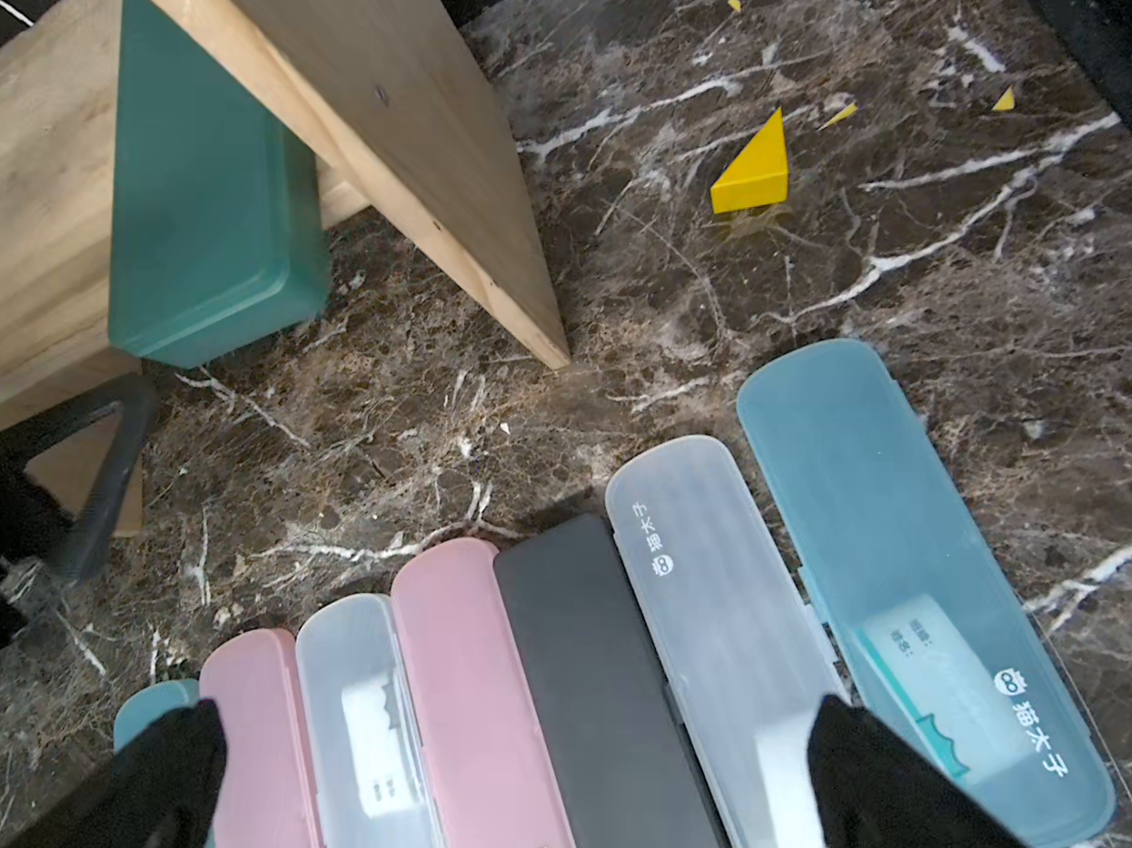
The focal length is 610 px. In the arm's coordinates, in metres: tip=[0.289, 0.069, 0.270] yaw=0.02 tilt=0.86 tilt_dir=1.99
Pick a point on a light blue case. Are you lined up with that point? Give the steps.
Light blue case: at (955, 675)
Where the gripper would land, going straight down: (716, 638)
Error right in the picture ≈ 0.100 m
Error up in the picture ≈ -0.012 m
Picture right, in the arm's axes = (cos(yaw), sin(yaw)) = (cos(0.02), sin(0.02)) = (1.000, 0.020)
Picture up, in the arm's axes = (-sin(yaw), cos(yaw)) = (-0.020, 1.000)
Move = error right × picture right + error up × picture up = 0.100 × (1.000, 0.020) + (-0.012) × (-0.020, 1.000) = (0.100, -0.010) m
Target = tip + move = (0.289, 0.069) + (0.100, -0.010) = (0.389, 0.059) m
Length of the move = √(0.100² + (-0.010)²) = 0.100 m
Lined up (within 0.02 m)? 0.100 ≥ 0.02, so no
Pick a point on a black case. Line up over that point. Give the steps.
Black case: at (646, 827)
Where the gripper would land, going straight down: (716, 638)
Error right in the picture ≈ -0.040 m
Error up in the picture ≈ -0.082 m
Picture right, in the arm's axes = (cos(yaw), sin(yaw)) = (cos(0.02), sin(0.02)) = (1.000, 0.020)
Picture up, in the arm's axes = (-sin(yaw), cos(yaw)) = (-0.020, 1.000)
Move = error right × picture right + error up × picture up = -0.040 × (1.000, 0.020) + (-0.082) × (-0.020, 1.000) = (-0.038, -0.083) m
Target = tip + move = (0.289, 0.069) + (-0.038, -0.083) = (0.251, -0.014) m
Length of the move = √((-0.038)² + (-0.083)²) = 0.091 m
Lined up before moving (within 0.02 m)? 0.091 ≥ 0.02, so no
